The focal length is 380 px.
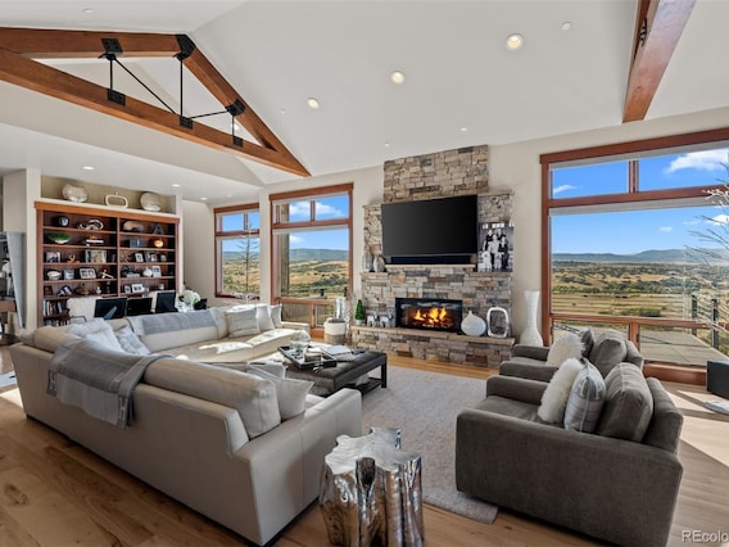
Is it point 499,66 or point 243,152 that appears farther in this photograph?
point 243,152

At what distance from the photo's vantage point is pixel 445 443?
3071 mm

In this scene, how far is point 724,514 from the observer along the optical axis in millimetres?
2245

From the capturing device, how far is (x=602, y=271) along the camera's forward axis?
522 cm

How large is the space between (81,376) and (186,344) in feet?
7.82

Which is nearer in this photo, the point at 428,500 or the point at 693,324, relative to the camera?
the point at 428,500

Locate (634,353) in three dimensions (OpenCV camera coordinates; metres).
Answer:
(2.06, 0.61, 2.95)

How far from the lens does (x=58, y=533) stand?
77.6 inches

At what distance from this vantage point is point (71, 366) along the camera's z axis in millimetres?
2590

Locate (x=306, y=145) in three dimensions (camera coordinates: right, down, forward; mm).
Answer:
(-1008, -2180, 6434)

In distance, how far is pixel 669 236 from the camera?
15.8 ft

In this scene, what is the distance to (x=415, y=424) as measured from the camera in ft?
11.3

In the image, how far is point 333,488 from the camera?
183 cm

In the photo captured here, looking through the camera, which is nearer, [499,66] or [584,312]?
[499,66]

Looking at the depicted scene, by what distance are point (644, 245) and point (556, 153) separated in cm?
165

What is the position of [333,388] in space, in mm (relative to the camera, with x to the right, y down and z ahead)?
(-297, 1063, 3499)

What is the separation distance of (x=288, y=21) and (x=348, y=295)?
4.42 m

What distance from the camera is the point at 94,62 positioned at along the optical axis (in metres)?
5.02

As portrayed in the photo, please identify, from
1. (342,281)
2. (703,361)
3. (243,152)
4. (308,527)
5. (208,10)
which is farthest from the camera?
(342,281)

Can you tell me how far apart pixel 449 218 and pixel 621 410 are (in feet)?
13.8

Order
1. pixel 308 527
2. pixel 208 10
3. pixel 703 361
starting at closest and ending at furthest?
pixel 308 527, pixel 208 10, pixel 703 361

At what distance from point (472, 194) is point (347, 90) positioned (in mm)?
2338

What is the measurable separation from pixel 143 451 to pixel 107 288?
6.82 m
